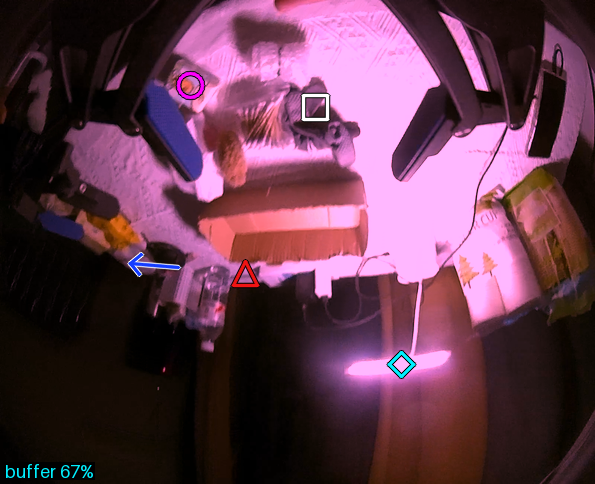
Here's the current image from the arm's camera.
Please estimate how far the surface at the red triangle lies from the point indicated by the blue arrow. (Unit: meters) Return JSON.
{"estimate_m": 0.353}
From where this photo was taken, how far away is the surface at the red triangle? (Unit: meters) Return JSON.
{"estimate_m": 0.617}
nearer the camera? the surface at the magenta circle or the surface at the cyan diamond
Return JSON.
{"estimate": "surface at the magenta circle"}
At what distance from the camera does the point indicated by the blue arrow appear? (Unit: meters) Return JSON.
{"estimate_m": 0.528}
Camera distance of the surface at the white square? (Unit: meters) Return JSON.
{"estimate_m": 0.242}
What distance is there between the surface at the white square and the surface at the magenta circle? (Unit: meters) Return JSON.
{"estimate_m": 0.153}
